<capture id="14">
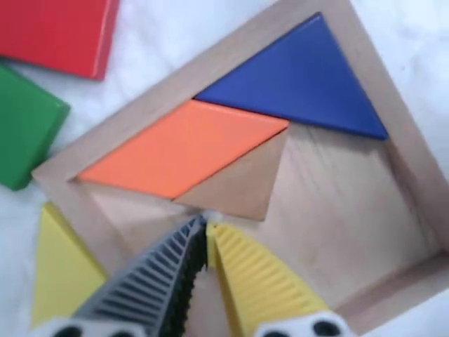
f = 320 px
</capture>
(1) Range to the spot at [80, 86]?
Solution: About 4 inches
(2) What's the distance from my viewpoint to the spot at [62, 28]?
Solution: About 4 inches
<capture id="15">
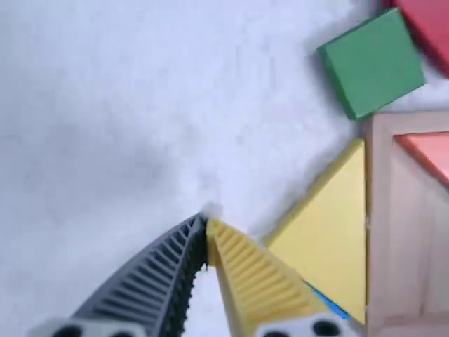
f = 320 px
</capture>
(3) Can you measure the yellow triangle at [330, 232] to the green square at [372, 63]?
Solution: About 3 inches
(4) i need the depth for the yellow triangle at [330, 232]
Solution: About 6 inches
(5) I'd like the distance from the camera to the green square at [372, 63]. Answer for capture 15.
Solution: About 5 inches
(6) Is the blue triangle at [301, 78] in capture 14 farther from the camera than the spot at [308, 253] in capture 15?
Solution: No
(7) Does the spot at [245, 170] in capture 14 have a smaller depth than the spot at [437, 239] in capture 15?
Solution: Yes
